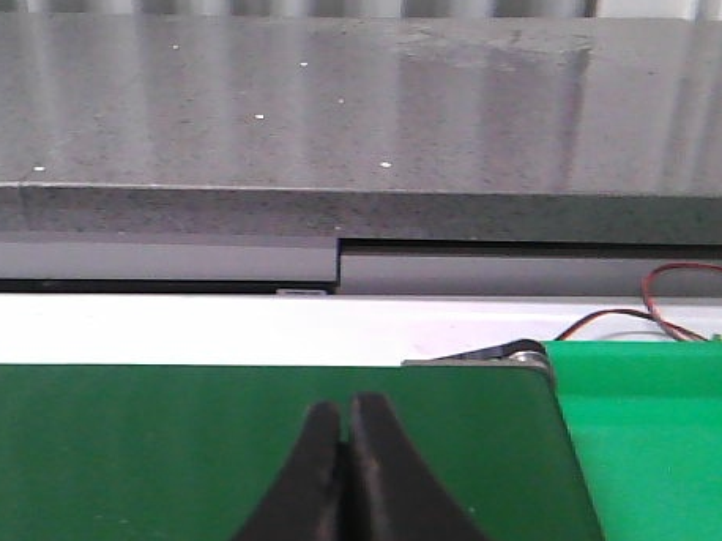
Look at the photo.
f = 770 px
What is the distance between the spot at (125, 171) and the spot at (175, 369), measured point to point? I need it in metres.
It comes to 0.224 m.
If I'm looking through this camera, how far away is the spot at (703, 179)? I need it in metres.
It's about 0.579 m away.
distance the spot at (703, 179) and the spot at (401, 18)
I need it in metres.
I get 0.585 m.
